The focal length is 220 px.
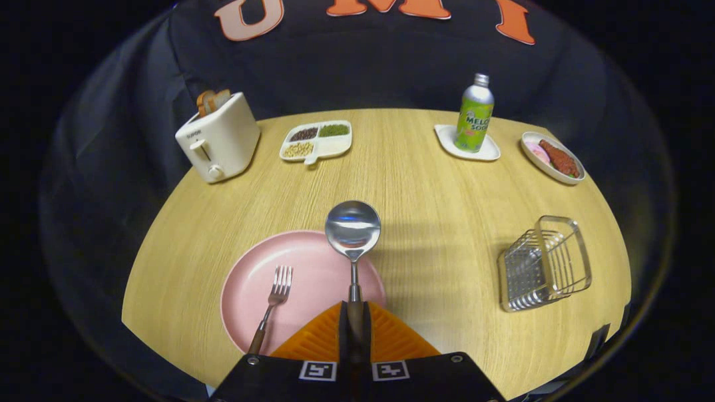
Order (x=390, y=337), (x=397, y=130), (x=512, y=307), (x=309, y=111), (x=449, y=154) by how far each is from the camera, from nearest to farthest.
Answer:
(x=390, y=337) < (x=512, y=307) < (x=449, y=154) < (x=397, y=130) < (x=309, y=111)

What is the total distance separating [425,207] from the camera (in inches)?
13.04

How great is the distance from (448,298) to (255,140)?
0.578 meters

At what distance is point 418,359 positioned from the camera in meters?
0.060

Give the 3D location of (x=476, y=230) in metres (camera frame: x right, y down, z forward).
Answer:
(0.178, 0.047, 0.288)

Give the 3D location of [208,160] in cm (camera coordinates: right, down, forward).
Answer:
(-31.8, -10.6, 38.4)

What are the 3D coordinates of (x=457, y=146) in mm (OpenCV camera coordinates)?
(218, -140, 430)

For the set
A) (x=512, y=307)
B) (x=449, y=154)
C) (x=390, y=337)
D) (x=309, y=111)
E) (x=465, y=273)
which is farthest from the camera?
(x=309, y=111)

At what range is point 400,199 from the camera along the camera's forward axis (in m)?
0.349

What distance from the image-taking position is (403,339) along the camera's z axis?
0.084 meters

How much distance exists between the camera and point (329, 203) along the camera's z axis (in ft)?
1.173

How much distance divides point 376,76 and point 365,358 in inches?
29.68

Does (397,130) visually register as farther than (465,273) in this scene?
Yes

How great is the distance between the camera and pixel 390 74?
58.1cm

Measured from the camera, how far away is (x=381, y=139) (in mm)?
487

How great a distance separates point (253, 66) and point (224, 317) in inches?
34.39

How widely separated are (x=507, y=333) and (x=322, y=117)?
2.347 feet

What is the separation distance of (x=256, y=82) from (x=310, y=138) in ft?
1.557

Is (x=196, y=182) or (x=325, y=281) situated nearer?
(x=325, y=281)

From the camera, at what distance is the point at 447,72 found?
0.527 metres

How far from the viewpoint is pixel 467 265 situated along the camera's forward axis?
0.828ft

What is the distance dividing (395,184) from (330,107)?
20.84 inches

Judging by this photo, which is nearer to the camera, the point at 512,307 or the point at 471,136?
the point at 512,307
